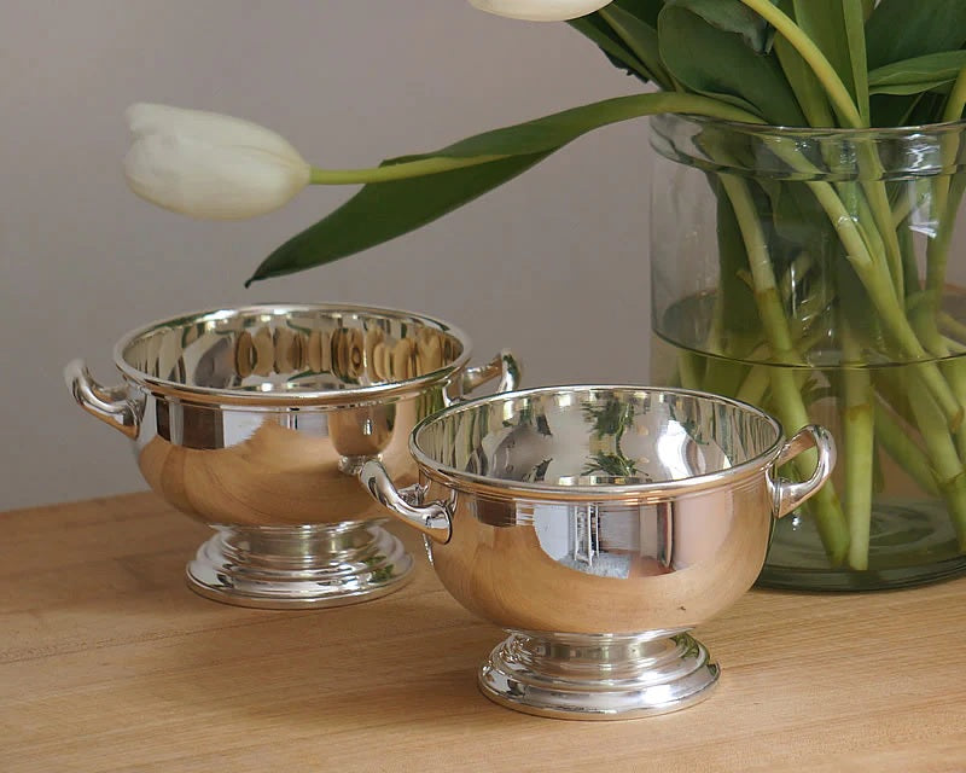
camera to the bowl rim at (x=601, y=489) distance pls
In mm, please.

Maybe 730 mm.

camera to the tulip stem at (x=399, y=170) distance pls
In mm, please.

Maybe 836 mm.

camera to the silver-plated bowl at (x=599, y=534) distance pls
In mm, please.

Maybe 736 mm.

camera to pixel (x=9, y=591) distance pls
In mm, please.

Maybe 890 mm.

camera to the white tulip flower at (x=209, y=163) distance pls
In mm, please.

Maybe 789 mm.

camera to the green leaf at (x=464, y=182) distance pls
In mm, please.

Maybe 879 mm.

